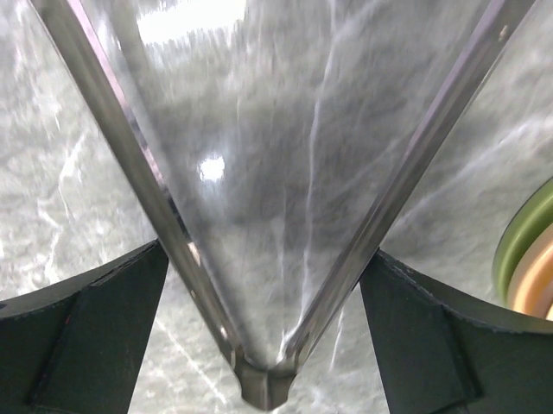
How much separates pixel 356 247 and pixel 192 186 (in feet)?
0.249

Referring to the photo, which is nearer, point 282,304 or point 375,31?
point 375,31

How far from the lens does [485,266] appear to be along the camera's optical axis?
6.08 inches

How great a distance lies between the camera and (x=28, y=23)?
111 millimetres

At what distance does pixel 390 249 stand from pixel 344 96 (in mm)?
72

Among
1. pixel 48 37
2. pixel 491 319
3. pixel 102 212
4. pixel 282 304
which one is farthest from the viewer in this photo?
pixel 282 304

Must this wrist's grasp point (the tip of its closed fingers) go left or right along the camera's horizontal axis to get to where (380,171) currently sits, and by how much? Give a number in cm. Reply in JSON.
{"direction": "right", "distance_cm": 4.7}

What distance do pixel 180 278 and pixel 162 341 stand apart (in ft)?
0.163

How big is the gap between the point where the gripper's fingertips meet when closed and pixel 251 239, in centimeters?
0.6

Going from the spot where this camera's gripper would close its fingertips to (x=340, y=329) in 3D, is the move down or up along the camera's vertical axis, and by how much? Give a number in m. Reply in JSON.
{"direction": "down", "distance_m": 0.045}

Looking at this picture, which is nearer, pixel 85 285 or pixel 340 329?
pixel 85 285

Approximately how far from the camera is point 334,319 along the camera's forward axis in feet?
0.570

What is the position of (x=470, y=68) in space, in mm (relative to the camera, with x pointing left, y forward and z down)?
(-66, 113, -48)

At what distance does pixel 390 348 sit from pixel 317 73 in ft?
0.309

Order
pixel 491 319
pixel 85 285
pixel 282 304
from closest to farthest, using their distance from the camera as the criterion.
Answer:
pixel 491 319, pixel 85 285, pixel 282 304

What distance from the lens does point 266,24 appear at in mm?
109

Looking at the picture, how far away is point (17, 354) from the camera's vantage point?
0.213ft

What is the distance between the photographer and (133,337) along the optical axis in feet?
0.380

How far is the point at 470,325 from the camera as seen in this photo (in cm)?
6.4

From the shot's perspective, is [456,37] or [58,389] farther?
[456,37]

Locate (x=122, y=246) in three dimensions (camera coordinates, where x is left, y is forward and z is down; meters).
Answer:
(0.070, 0.155, 0.017)

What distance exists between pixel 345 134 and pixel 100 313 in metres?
0.100

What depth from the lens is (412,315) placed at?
0.298ft

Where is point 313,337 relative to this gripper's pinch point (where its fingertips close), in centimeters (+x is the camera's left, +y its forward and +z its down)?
(-2.6, 3.1, 5.1)

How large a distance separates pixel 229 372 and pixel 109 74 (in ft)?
0.549

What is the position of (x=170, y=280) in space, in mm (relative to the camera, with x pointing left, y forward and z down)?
(51, 164, 35)

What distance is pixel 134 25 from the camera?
11.0cm
